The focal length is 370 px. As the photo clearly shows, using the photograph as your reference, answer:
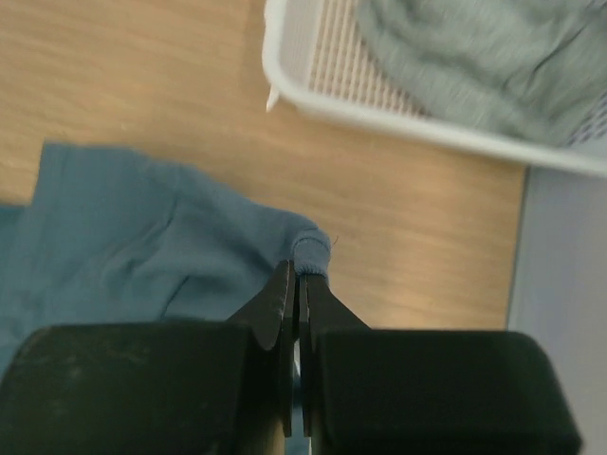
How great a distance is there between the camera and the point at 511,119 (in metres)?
0.373

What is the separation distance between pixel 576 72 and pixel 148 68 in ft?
1.370

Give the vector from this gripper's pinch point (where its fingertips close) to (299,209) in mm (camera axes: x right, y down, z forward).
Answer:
(-3, -36, 228)

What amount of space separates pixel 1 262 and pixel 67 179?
0.296ft

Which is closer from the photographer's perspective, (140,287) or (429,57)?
(140,287)

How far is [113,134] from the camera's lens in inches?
14.10

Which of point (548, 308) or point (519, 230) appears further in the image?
point (519, 230)

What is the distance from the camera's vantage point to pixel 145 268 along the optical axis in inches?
12.26

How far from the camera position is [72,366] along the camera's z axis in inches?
1.28

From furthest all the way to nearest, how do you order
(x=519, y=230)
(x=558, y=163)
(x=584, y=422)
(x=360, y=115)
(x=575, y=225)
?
(x=519, y=230) → (x=575, y=225) → (x=584, y=422) → (x=558, y=163) → (x=360, y=115)

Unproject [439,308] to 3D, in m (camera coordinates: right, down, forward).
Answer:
(0.141, 0.085, 0.388)

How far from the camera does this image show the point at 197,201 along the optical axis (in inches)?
12.41

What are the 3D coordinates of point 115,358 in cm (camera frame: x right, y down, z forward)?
(-1.7, 1.2, 3.3)

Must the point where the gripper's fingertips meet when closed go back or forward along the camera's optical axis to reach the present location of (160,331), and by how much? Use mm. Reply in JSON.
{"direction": "back", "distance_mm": 115}

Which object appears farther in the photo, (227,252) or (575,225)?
(575,225)

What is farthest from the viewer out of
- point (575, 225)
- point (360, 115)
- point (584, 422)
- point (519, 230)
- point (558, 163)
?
point (519, 230)

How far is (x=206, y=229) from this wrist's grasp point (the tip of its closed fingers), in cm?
18.0

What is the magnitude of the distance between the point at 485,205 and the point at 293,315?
0.381m

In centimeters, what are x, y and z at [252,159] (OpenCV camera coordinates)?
(-5.3, -6.8, 37.7)

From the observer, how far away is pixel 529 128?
37.3 cm

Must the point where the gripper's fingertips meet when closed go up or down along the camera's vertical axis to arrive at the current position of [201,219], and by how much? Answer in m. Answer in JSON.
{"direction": "up", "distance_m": 0.024}

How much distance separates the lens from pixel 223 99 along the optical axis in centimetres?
38.0

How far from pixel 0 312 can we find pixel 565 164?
495 millimetres

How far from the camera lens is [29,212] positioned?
330mm

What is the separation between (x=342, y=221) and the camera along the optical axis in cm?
38.3

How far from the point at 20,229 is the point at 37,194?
3.4 centimetres

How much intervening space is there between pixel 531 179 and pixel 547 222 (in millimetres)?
55
